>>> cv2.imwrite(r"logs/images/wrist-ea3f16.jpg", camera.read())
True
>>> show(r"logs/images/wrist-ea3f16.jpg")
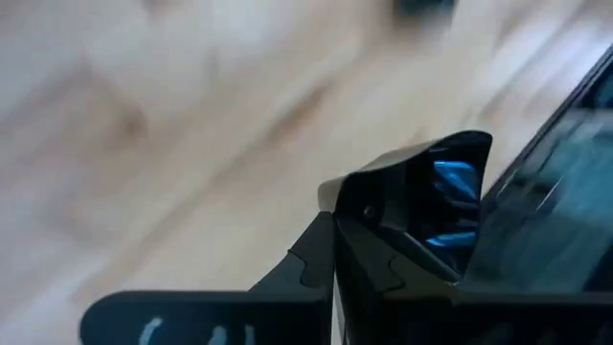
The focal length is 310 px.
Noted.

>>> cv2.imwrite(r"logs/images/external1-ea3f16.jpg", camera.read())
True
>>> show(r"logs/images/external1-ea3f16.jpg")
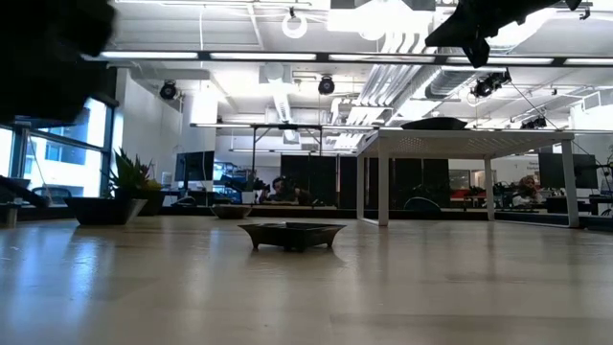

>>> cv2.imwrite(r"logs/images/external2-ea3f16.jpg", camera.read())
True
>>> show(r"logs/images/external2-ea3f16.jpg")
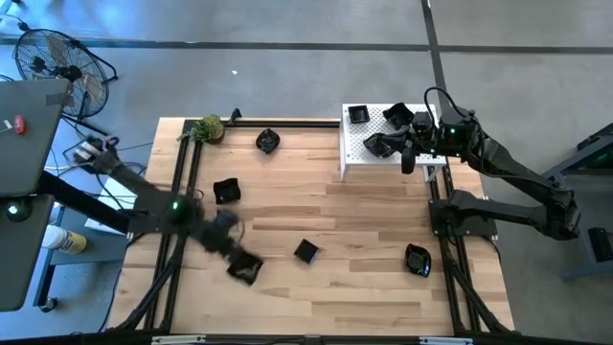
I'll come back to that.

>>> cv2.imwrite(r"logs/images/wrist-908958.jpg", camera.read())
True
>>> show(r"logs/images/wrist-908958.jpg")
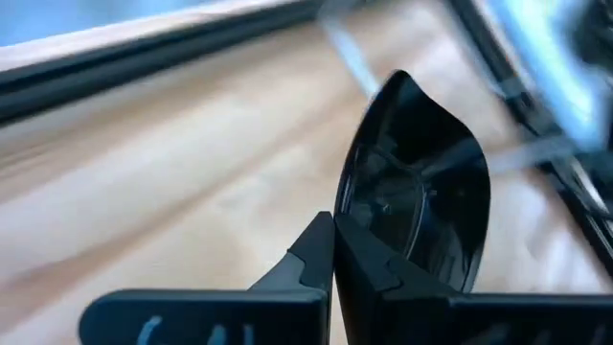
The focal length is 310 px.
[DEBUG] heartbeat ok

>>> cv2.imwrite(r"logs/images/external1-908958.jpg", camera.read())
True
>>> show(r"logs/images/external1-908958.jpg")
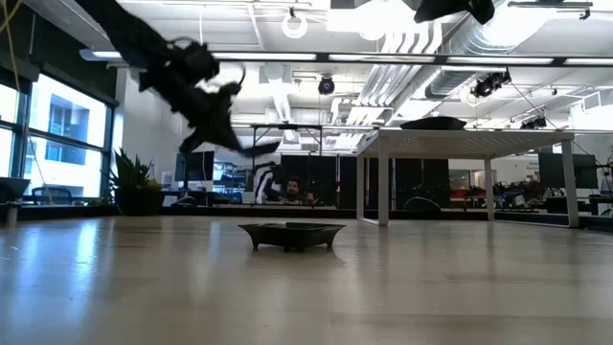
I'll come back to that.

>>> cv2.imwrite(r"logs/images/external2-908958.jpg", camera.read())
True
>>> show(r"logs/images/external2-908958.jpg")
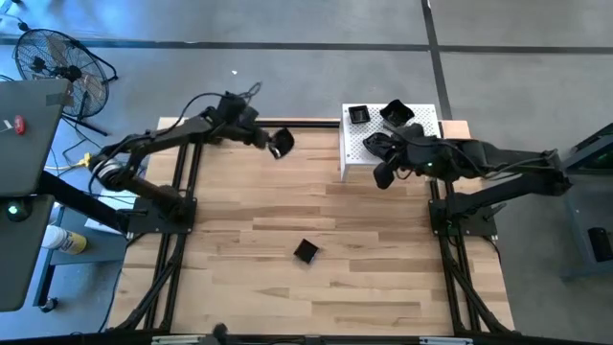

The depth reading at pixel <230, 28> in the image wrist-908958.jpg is 9.7 inches.
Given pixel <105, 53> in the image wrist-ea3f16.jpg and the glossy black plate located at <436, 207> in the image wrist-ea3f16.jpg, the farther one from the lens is pixel <105, 53> in the image wrist-ea3f16.jpg.
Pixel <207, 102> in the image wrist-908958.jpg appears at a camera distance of 9.0 inches.
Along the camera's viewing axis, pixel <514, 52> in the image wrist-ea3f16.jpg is 14.0 inches out.
